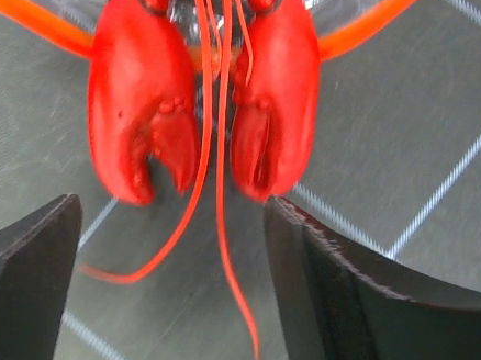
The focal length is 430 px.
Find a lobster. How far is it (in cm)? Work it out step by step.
Position in the image: (141, 101)
Edge pixels: (88, 110), (313, 135)
Size in the image = sqrt((313 - 88)^2 + (135 - 110)^2) = 226 px
Real size: about 8.8 cm
Depth = focal length * real size / size in the image = 430 * 8.8 / 226 = 16.7 cm
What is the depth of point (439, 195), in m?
0.184
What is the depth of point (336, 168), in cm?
18.7
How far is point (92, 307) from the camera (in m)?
0.190
